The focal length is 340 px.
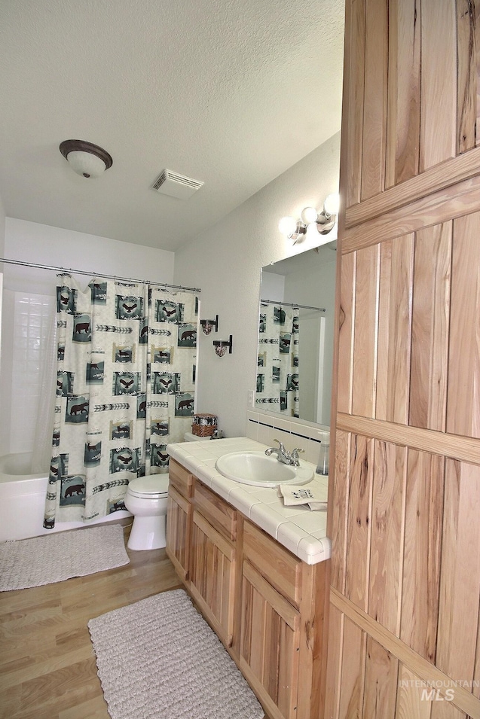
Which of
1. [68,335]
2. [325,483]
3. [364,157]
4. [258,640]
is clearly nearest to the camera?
[364,157]

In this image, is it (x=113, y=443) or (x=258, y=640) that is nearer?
(x=258, y=640)

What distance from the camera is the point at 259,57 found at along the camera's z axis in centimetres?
134

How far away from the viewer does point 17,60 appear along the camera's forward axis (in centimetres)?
139

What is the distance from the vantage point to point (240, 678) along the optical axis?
146cm

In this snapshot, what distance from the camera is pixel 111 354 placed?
2702 millimetres

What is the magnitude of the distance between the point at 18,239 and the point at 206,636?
10.9 ft

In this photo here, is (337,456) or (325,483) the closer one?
(337,456)

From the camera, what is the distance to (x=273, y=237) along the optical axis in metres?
2.22

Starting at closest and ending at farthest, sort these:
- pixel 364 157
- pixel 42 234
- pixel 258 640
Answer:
pixel 364 157
pixel 258 640
pixel 42 234

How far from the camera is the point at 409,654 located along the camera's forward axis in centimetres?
78

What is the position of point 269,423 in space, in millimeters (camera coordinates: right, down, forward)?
(186, 406, 2155)

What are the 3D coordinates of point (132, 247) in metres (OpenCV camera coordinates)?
(-1.13, -1.17, 3.56)

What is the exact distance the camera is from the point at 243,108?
1.60m

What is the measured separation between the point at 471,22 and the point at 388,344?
67 centimetres

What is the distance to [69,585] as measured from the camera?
2.01m

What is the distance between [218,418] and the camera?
2777 mm

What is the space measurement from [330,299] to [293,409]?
0.67 m

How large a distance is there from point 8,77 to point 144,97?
57cm

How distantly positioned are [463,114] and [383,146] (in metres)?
0.21

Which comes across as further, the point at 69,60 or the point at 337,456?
the point at 69,60

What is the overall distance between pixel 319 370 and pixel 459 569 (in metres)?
1.18

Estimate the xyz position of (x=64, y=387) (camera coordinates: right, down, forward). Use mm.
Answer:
(-1309, 209, 2538)
